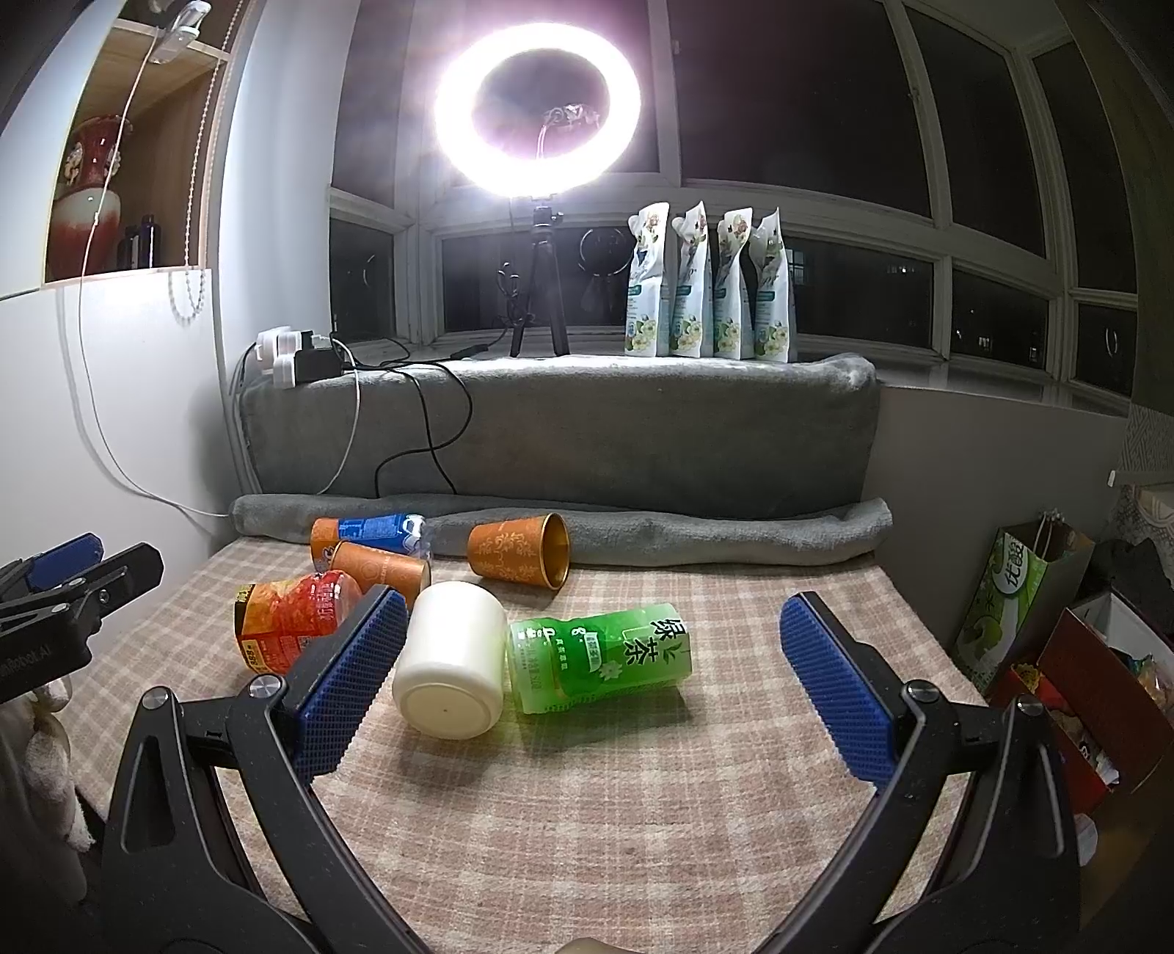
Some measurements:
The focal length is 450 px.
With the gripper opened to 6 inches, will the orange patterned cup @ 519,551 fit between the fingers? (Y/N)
Y
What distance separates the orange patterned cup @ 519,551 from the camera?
15.9 inches
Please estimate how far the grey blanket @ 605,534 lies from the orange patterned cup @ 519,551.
3.8 inches
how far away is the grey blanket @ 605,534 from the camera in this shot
18.0 inches
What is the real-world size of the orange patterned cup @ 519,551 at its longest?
3.9 inches
